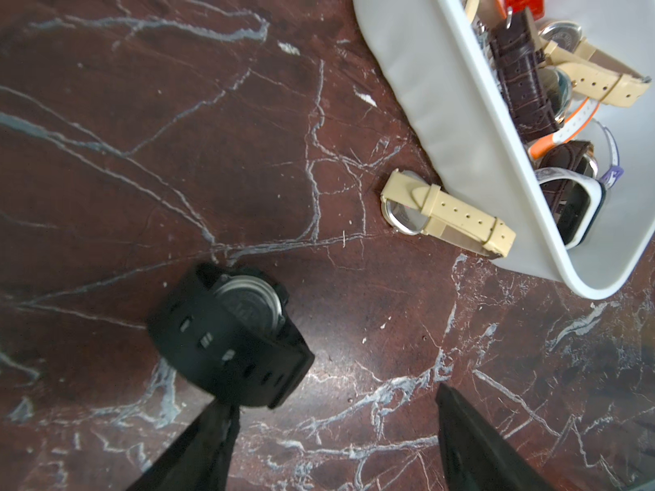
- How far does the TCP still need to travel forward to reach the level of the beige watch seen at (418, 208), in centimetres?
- 8.4 centimetres forward.
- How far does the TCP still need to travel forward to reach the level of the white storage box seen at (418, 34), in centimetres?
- 8.9 centimetres forward.
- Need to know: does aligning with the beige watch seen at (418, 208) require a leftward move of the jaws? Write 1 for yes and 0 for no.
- 0
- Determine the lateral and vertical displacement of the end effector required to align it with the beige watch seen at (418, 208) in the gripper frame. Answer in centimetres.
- Shift 4.6 centimetres right and 3.5 centimetres up.
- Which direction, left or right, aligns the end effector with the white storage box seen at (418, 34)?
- Easy: right.
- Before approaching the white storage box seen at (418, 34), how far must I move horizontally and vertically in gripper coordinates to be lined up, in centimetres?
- Move 3.7 centimetres right and 11.1 centimetres up.
